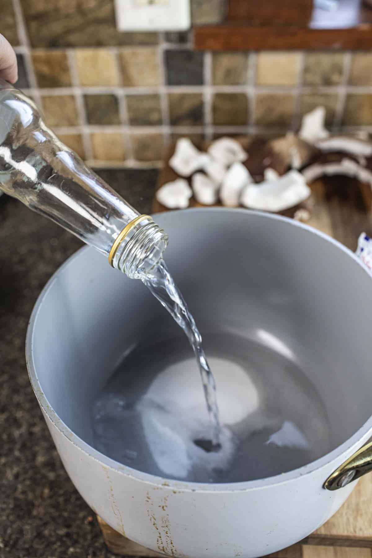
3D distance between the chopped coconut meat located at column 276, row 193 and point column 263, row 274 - 127 millimeters
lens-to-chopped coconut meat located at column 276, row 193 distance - 904 millimeters
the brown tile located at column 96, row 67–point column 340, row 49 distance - 284 millimeters
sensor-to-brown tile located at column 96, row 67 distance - 984 millimeters
